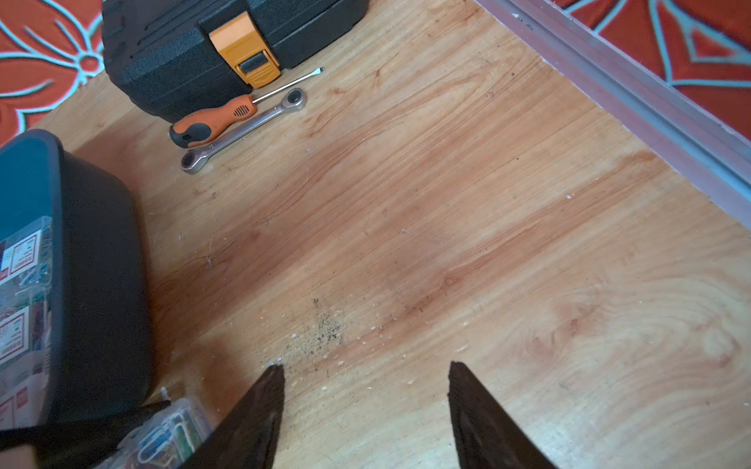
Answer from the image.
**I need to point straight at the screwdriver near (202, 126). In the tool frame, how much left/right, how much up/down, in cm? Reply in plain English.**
The in-plane displacement from the gripper axis to the screwdriver near (202, 126) amounts to 15.8 centimetres to the left and 5.9 centimetres up.

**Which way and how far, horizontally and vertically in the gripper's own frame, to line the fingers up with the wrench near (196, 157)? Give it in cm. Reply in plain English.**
The alignment correction needed for the wrench near (196, 157) in the tool frame is 16.8 centimetres to the left and 3.2 centimetres up.

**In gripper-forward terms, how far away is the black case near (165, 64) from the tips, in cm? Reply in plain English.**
Something like 18.8 centimetres.

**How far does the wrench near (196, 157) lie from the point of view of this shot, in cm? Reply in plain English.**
It's 25.5 centimetres away.

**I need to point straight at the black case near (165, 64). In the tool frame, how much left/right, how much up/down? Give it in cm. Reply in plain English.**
Aligning the claw with the black case near (165, 64) in the tool frame takes 17.0 centimetres to the left and 10.5 centimetres up.

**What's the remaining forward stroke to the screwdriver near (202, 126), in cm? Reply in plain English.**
Close to 19.8 centimetres.

